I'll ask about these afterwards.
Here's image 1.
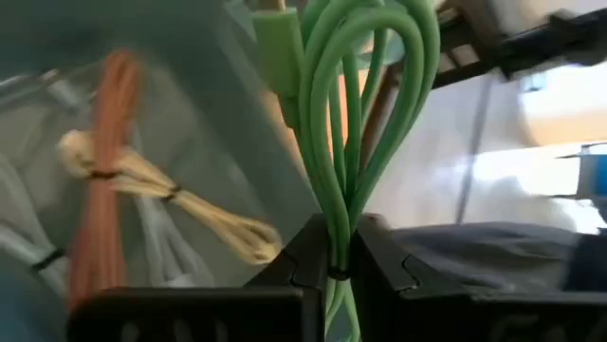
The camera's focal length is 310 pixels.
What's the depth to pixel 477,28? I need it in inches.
20.3

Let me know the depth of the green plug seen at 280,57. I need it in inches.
2.9

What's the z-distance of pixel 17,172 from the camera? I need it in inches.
7.2

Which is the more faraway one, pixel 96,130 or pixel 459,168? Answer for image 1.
pixel 459,168

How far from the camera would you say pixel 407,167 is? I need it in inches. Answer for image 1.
68.6

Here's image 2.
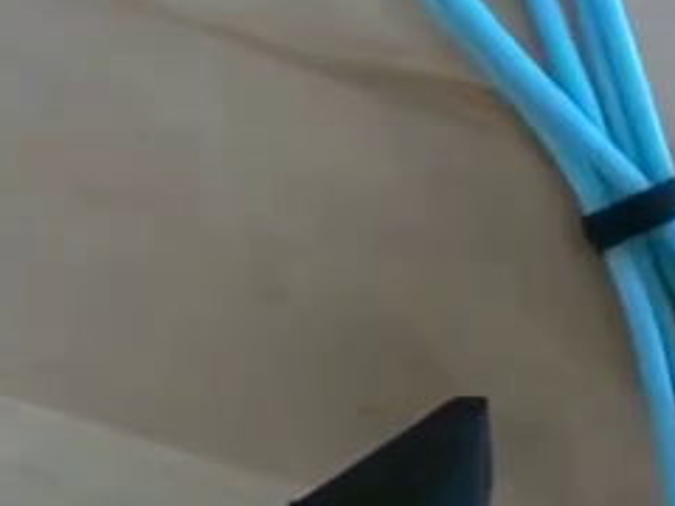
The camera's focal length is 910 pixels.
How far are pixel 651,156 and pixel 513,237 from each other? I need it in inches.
0.8

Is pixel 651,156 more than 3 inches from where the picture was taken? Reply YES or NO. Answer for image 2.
YES

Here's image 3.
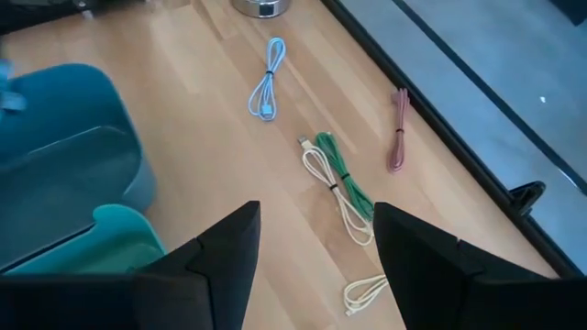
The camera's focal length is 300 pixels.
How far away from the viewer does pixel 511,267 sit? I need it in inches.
2.5

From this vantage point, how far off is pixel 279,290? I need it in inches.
15.7

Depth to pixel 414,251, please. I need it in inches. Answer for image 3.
3.1

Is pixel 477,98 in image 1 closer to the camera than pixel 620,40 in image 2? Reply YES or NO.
NO

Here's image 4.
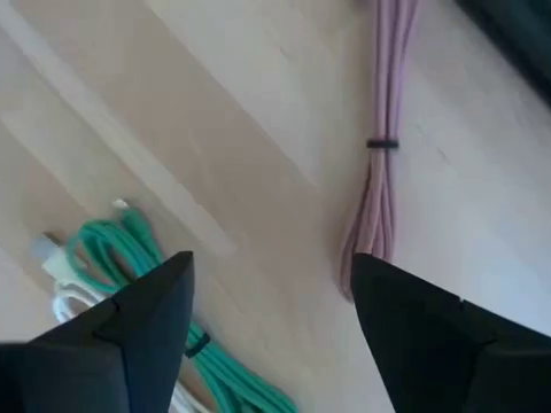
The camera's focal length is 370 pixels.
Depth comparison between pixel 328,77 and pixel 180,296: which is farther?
pixel 328,77

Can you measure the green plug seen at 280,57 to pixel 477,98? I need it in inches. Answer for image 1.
104.5

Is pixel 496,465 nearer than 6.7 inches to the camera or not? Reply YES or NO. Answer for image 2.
YES

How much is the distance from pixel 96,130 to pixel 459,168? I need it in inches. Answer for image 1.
87.5

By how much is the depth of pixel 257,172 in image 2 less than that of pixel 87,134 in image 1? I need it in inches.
3.6

